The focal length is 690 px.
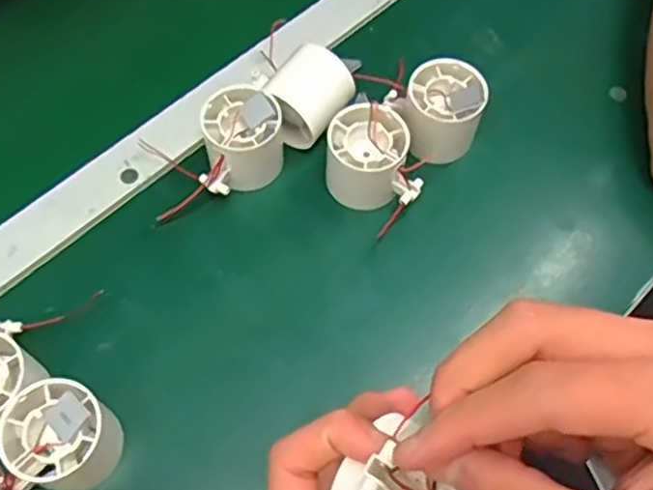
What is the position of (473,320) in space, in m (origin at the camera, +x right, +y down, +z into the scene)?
(0.096, 0.049, 0.451)

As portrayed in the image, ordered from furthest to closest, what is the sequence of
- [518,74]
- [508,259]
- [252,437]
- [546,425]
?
[518,74]
[508,259]
[252,437]
[546,425]

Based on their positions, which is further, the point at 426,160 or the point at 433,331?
the point at 426,160

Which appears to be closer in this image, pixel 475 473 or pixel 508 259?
pixel 475 473

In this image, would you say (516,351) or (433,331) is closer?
(516,351)

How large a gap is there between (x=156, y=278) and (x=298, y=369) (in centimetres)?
11.2

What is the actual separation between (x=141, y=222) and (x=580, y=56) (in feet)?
1.22

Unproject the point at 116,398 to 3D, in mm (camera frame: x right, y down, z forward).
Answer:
(-130, 95, 422)

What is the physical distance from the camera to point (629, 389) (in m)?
0.19

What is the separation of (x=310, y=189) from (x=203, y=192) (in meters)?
0.08

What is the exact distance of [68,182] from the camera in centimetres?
49.0

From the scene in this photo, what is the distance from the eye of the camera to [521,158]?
1.680 ft

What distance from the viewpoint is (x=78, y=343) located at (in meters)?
0.43

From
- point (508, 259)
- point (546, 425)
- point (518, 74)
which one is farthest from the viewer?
point (518, 74)

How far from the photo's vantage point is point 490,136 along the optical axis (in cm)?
51.6

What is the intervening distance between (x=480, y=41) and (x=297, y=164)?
7.64 inches

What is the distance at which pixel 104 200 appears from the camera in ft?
1.59

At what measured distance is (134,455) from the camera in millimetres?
410

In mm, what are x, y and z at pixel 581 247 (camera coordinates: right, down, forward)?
(177, 2, 479)

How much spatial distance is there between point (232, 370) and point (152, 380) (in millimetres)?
50

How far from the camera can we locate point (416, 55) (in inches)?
21.62

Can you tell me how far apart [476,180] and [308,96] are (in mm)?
136

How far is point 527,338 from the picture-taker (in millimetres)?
219
